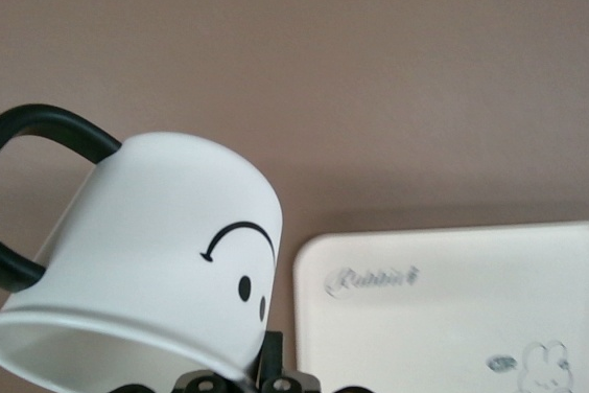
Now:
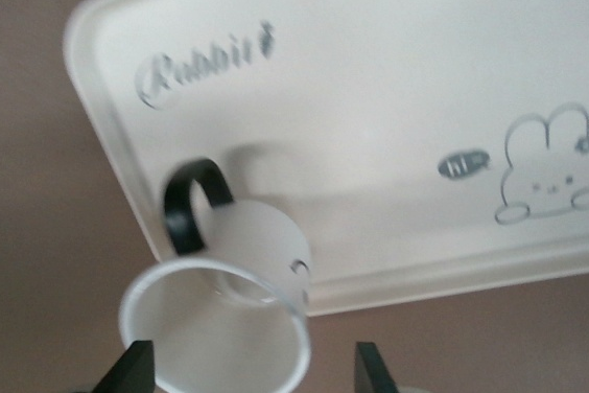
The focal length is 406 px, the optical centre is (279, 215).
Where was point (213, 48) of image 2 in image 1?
[379, 272]
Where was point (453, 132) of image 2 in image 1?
[499, 344]
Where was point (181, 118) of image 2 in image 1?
[347, 306]
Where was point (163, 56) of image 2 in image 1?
[349, 269]
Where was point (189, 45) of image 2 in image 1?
[366, 267]
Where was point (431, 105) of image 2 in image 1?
[490, 328]
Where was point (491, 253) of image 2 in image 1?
out of view
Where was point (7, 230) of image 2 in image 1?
hidden
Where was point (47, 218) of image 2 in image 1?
hidden
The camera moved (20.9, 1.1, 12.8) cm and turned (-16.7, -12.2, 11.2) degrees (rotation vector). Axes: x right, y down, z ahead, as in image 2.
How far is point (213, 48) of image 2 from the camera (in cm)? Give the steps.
Match in image 1: (379, 272)
Lens distortion: small
With the camera's turn undone = (379, 272) rotated by (16.7, 12.2, -11.2) degrees = (477, 121)
Parallax in x = 477 - 213 = 264 px
Pixels from centre = 477 - 279 = 198 px
Depth = (focal length * move right - pixels from centre * move ahead) / parallax = (406 * 20.9 - 198 * 12.8) / 264 = (8485.4 - 2534.4) / 264 = 5951 / 264 = 22.5 cm
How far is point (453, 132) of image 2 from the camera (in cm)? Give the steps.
Match in image 1: (499, 344)
Lens distortion: small
With the camera's turn undone = (499, 344) rotated by (16.7, 12.2, -11.2) degrees = (629, 173)
Parallax in x = 629 - 453 = 176 px
Pixels from centre = 629 - 279 = 350 px
Depth = (focal length * move right - pixels from centre * move ahead) / parallax = (406 * 20.9 - 350 * 12.8) / 176 = (8485.4 - 4480) / 176 = 4005.4 / 176 = 22.8 cm
